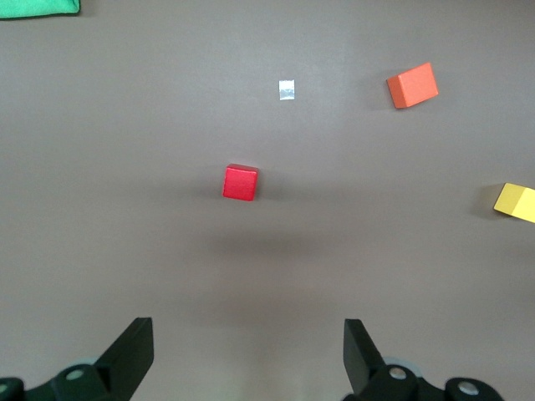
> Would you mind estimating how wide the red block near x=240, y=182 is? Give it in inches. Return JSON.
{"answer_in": 2.1}
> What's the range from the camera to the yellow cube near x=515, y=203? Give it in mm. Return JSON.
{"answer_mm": 526}
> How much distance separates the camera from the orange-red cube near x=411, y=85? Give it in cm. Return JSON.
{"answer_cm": 47.7}
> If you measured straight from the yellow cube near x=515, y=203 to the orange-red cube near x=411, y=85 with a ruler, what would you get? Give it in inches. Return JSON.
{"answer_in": 10.4}
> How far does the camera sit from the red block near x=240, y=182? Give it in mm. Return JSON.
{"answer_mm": 513}
